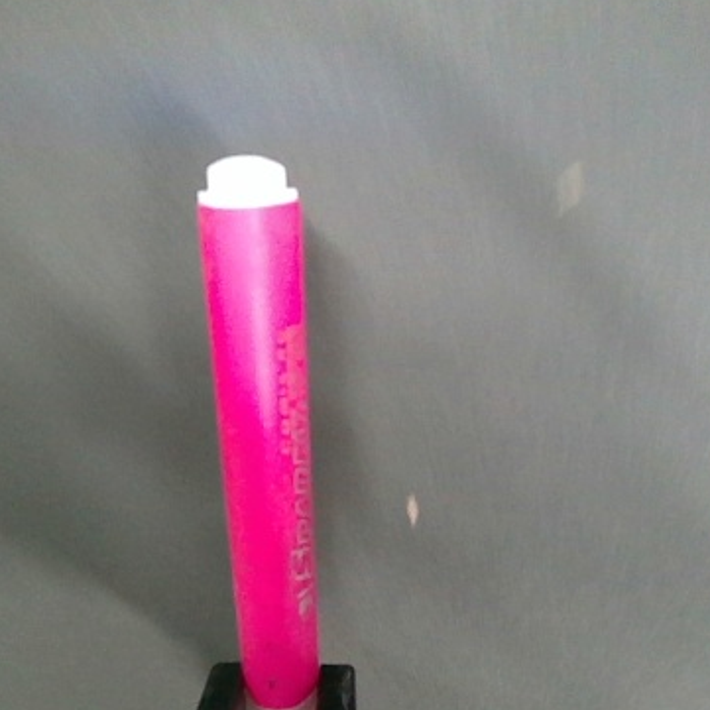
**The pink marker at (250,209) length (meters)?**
0.096m

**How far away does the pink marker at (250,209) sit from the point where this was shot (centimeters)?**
10.6cm

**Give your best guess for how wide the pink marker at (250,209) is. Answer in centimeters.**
1.4cm

